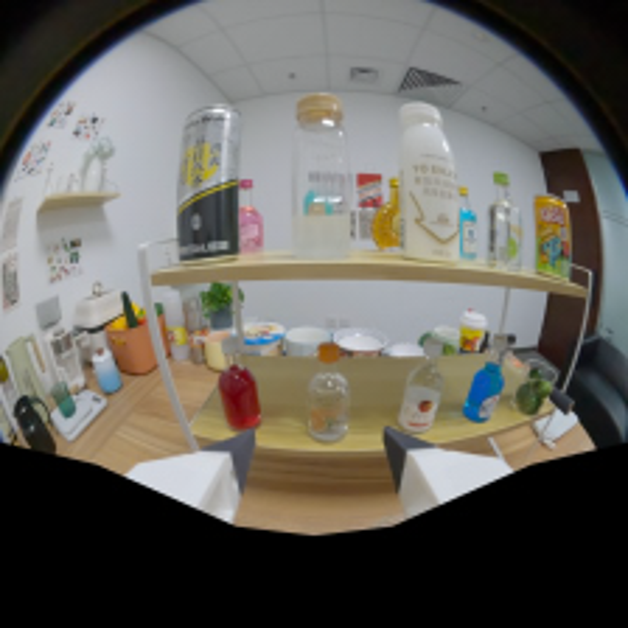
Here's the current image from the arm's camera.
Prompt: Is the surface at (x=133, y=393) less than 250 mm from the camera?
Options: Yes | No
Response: No

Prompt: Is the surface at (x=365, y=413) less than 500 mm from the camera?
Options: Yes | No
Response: Yes

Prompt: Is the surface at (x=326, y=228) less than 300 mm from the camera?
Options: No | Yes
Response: Yes

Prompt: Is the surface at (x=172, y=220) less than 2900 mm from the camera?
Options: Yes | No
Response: Yes

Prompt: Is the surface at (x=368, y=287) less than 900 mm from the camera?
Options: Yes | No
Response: No

